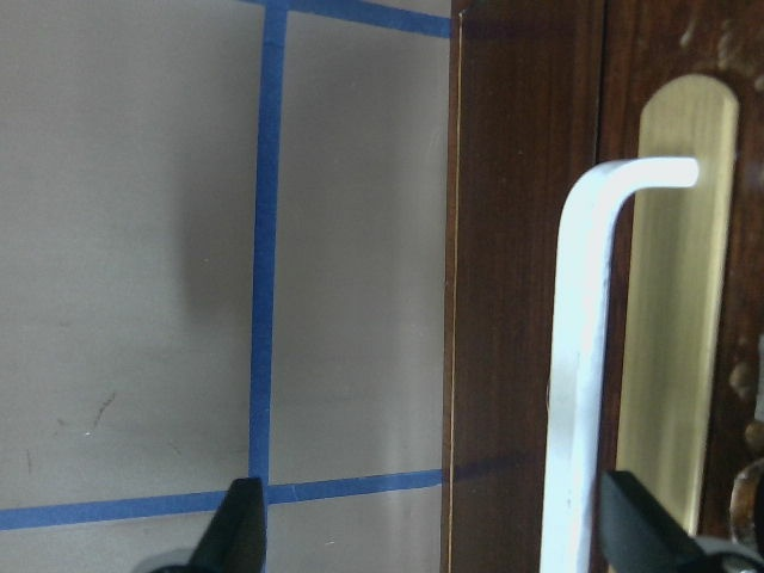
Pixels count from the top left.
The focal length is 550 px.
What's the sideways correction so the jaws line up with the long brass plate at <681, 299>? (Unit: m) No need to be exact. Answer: 0.07 m right to line up with the long brass plate at <681, 299>.
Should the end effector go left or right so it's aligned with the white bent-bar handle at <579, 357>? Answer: My answer: right.
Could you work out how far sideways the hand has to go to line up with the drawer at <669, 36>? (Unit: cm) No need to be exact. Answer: Roughly 6 cm right.
